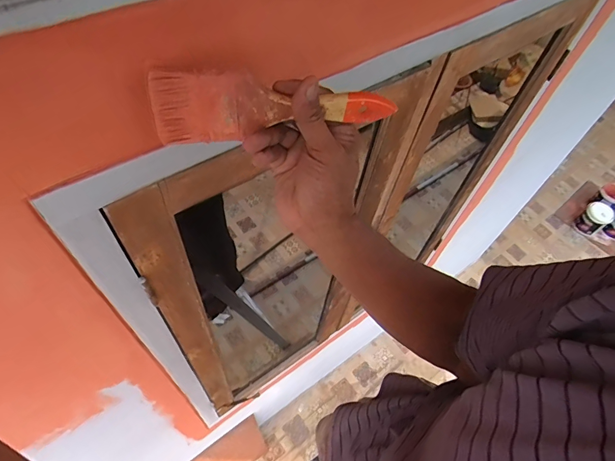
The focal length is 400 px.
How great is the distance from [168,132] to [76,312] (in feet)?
0.930

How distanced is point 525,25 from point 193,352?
89.0 centimetres

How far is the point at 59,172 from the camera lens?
0.338m

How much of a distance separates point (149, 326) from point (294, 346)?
1840 millimetres

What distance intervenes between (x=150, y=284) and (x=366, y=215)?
47.3cm

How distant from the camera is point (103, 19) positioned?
10.77 inches

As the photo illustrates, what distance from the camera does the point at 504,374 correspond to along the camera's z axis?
28.3cm

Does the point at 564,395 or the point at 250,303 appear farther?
the point at 250,303

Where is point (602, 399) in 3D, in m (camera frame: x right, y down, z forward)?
(0.161, 0.092, 0.217)

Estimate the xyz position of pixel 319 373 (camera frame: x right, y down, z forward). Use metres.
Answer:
(0.071, 0.814, 2.239)

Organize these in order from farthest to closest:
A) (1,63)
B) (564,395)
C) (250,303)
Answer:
(250,303)
(1,63)
(564,395)

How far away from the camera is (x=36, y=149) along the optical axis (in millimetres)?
316

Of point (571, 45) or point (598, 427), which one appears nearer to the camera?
point (598, 427)

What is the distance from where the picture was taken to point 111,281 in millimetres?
483

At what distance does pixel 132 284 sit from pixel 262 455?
1756mm

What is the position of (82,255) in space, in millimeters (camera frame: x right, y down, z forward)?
(-243, 27, 422)

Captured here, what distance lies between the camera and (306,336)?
94.70 inches

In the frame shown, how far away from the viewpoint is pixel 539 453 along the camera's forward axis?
223mm

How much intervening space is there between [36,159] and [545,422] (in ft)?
1.338

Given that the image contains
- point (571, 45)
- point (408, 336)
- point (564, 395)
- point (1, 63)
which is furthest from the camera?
point (571, 45)

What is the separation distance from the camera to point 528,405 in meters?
0.246

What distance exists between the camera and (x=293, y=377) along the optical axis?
7.167 feet

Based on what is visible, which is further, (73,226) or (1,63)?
(73,226)
